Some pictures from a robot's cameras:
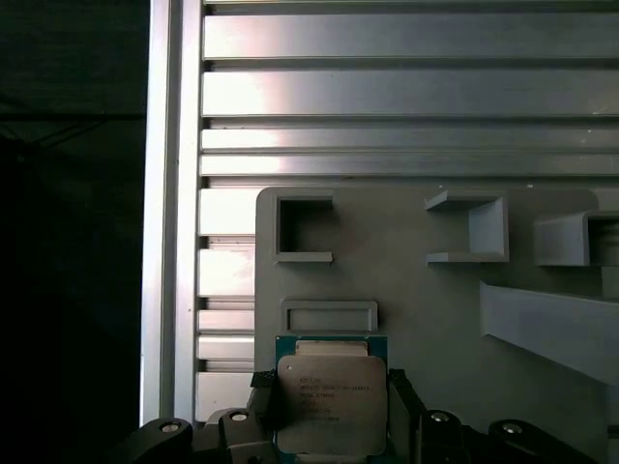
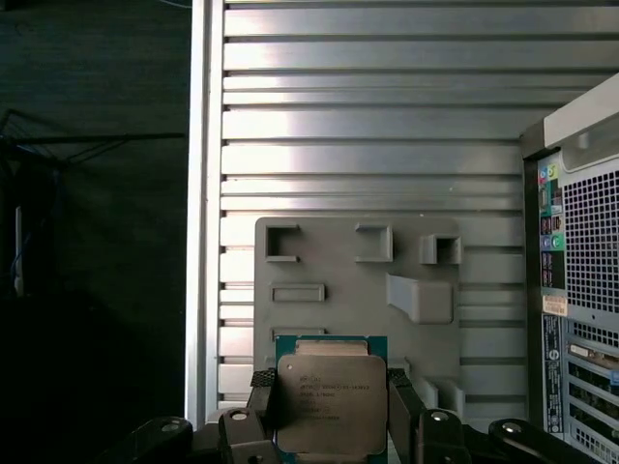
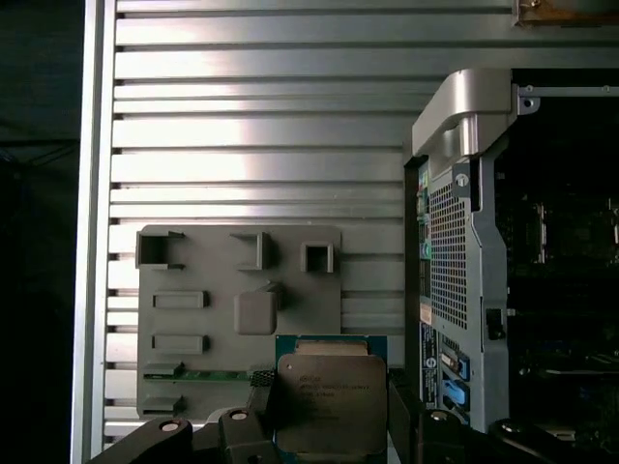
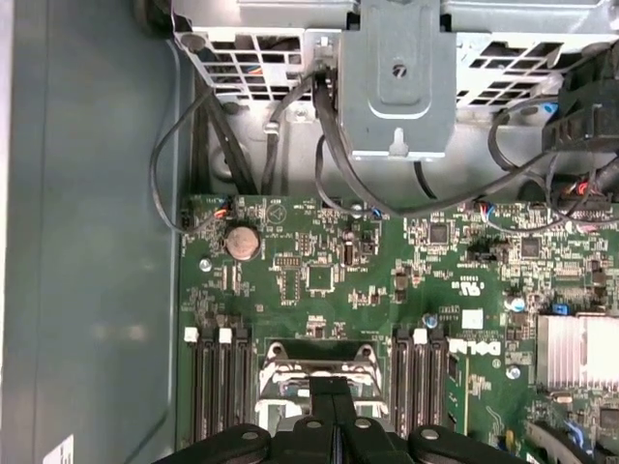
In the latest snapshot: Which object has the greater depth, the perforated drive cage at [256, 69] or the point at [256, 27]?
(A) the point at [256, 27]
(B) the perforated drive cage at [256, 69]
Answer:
(B) the perforated drive cage at [256, 69]
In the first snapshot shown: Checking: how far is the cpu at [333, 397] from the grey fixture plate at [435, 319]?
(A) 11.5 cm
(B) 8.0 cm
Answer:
(A) 11.5 cm
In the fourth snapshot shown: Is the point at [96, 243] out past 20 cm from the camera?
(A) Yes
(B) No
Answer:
(B) No
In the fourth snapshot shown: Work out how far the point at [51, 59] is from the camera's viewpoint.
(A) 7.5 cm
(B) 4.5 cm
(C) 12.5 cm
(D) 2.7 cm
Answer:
(C) 12.5 cm
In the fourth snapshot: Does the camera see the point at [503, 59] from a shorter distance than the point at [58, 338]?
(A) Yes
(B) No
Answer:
(B) No
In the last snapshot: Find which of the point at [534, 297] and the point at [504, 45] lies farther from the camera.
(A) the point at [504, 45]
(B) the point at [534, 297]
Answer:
(B) the point at [534, 297]
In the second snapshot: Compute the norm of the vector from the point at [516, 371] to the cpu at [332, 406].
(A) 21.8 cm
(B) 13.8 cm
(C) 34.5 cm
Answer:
(C) 34.5 cm
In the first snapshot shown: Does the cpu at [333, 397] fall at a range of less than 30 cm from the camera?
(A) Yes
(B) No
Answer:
(A) Yes
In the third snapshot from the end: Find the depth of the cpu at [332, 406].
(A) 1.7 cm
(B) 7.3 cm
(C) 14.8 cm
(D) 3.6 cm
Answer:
(C) 14.8 cm
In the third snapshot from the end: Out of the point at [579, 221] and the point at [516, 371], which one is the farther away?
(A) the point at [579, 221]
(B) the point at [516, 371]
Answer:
(B) the point at [516, 371]
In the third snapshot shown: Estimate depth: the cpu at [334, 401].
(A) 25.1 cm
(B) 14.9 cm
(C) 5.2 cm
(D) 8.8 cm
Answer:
(B) 14.9 cm
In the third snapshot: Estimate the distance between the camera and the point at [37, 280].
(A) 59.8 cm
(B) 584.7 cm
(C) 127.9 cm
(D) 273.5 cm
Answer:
(C) 127.9 cm
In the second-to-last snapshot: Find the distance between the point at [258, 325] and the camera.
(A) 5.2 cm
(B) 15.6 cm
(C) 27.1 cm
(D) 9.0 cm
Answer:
(C) 27.1 cm
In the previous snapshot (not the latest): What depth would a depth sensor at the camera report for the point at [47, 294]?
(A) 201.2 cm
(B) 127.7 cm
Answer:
(B) 127.7 cm
